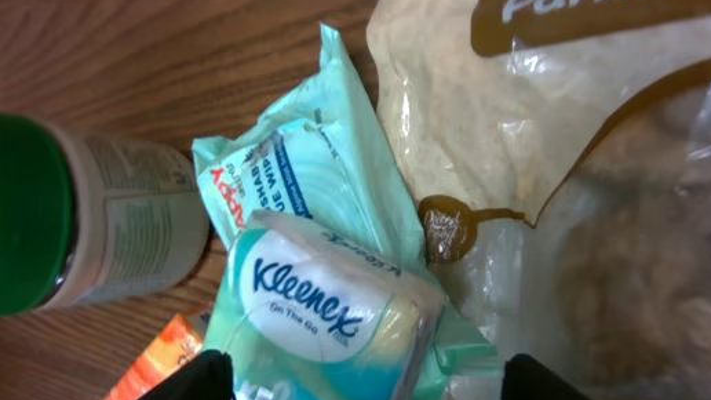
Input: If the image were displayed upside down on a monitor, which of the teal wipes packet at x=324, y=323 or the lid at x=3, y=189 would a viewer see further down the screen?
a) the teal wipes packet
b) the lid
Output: b
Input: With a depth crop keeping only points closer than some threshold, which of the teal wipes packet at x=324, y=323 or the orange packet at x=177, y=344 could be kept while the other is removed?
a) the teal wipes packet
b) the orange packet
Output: a
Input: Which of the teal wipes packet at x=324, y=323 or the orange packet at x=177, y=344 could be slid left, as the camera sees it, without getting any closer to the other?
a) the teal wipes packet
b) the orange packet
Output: b
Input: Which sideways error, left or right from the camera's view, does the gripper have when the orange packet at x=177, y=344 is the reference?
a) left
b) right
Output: b
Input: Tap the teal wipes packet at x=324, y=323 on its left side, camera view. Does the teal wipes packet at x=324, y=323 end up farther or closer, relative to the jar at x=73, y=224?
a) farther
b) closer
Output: a
